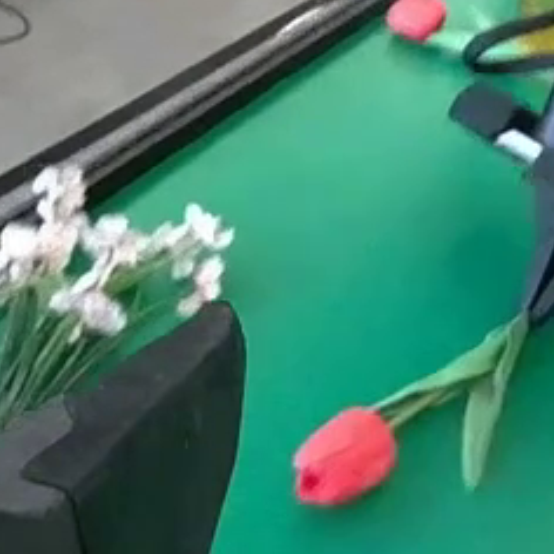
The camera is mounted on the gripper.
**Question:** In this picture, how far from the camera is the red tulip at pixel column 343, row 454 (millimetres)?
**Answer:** Around 329 mm.

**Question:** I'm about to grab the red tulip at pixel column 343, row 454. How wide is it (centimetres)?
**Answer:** The red tulip at pixel column 343, row 454: about 3.3 cm.

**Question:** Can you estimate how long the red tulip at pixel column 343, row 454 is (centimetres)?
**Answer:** 5.1 cm.

